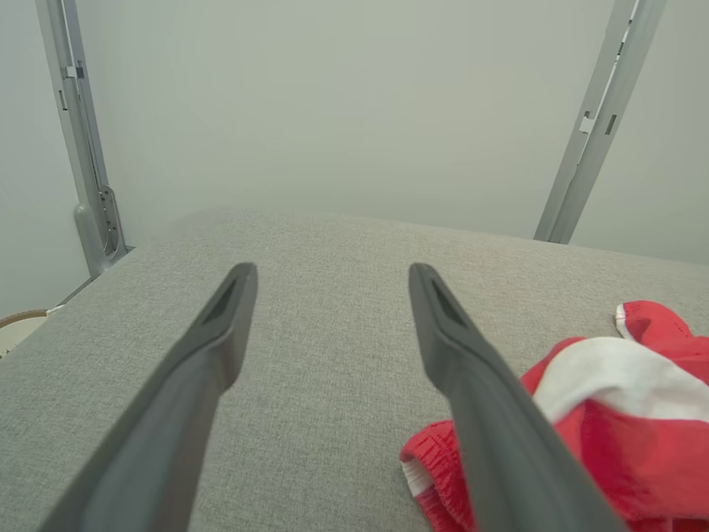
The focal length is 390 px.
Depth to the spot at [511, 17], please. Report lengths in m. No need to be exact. It's 0.65 m away.
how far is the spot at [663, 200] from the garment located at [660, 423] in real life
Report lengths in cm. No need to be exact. Looks like 81 cm.
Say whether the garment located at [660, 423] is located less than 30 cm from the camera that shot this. yes
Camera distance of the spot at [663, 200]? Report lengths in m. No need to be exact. Depth: 0.78 m.
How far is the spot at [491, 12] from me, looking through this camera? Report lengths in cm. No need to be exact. 64 cm or so.
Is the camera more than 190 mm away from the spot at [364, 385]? yes
